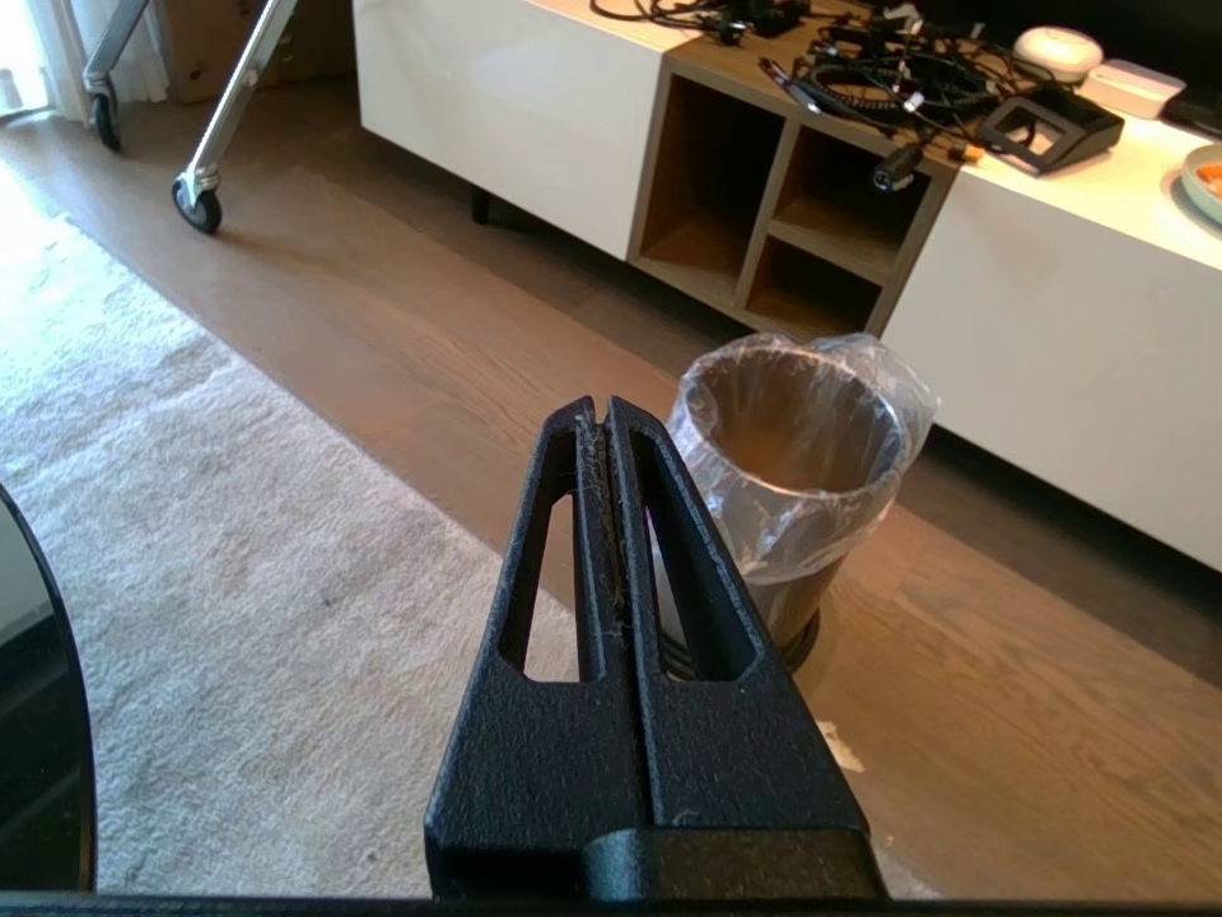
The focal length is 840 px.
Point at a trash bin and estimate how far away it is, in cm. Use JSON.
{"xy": [802, 415], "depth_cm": 83.0}
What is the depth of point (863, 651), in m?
0.942
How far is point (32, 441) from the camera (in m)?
1.079
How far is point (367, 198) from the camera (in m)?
1.548
